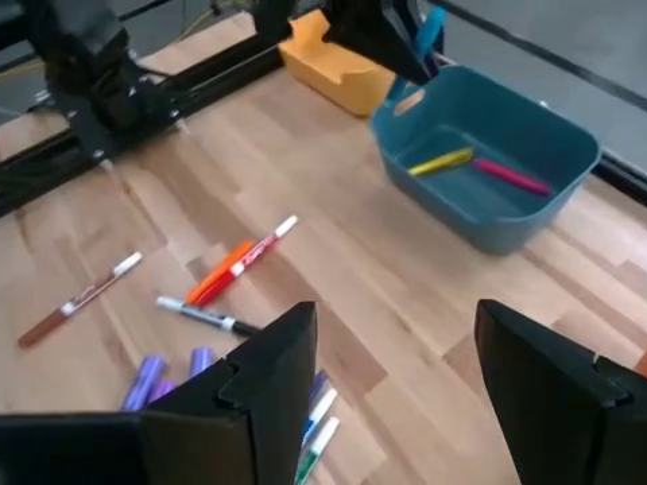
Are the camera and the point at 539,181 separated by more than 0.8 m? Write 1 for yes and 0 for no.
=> 0
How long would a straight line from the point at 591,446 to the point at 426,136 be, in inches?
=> Roughly 20 in.
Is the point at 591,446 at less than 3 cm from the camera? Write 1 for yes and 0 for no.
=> 0
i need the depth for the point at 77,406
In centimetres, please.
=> Roughly 41 cm.
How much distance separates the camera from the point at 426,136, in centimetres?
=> Roughly 52 cm.
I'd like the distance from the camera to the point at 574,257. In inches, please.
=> Roughly 16 in.
